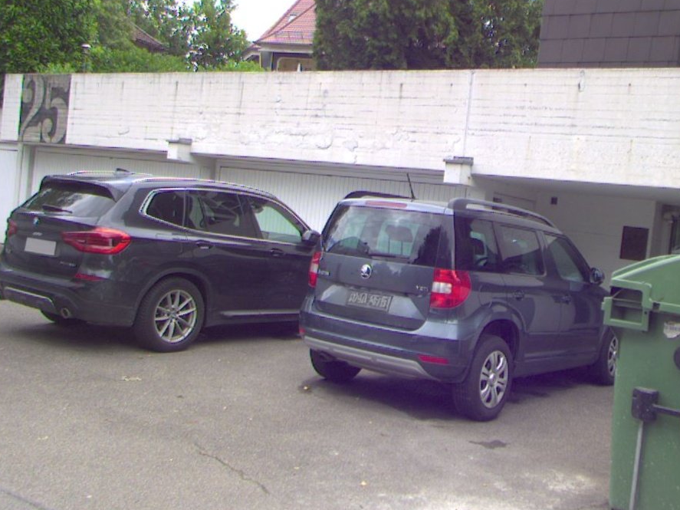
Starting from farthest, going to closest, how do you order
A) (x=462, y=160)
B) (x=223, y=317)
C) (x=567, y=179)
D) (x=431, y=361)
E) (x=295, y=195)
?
(x=295, y=195), (x=462, y=160), (x=567, y=179), (x=223, y=317), (x=431, y=361)

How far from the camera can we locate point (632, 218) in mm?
10631

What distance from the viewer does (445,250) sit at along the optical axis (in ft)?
18.5

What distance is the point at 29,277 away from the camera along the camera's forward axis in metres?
7.20

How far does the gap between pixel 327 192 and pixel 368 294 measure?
6.18m

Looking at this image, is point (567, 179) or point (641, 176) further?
point (567, 179)

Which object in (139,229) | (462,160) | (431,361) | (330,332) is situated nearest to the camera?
(431,361)

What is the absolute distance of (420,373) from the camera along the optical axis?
5597mm

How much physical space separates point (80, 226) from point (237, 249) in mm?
1590

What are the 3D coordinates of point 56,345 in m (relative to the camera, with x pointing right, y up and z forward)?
(-2.60, -0.81, 7.42)

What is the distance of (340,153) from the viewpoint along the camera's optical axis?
11.1 meters

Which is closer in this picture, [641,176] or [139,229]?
[139,229]

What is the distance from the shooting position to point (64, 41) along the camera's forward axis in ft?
59.7

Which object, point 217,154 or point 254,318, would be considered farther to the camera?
point 217,154

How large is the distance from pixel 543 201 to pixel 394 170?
2.48 meters

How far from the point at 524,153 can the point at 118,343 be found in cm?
516

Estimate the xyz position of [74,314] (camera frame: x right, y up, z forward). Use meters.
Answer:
(-2.31, -0.50, 7.02)

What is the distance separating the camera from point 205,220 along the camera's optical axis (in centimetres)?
787

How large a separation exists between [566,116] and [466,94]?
1.46 m

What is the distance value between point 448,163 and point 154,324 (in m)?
4.28

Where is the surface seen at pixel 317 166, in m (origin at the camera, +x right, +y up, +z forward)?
(-0.33, 1.33, 11.96)

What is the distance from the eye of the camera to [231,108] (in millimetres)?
12528

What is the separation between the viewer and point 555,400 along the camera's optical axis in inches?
268
